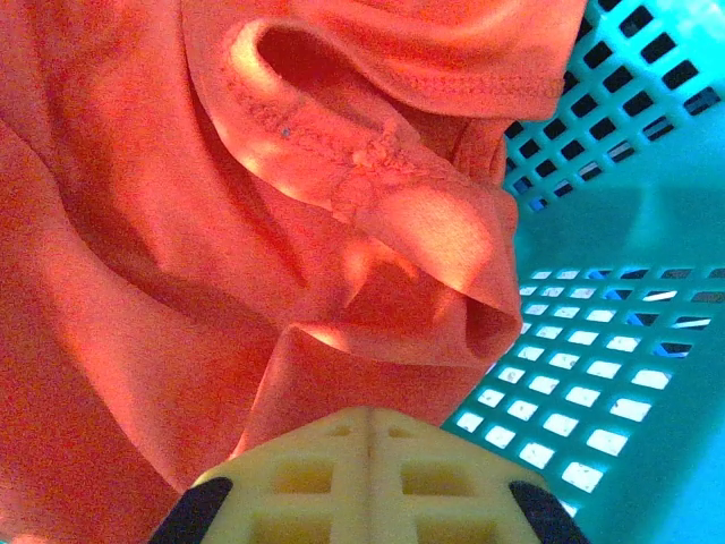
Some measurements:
Is the gap between the fingertips and the t-shirt at [171, 227] smaller than 4 cm? Format: JSON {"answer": false}
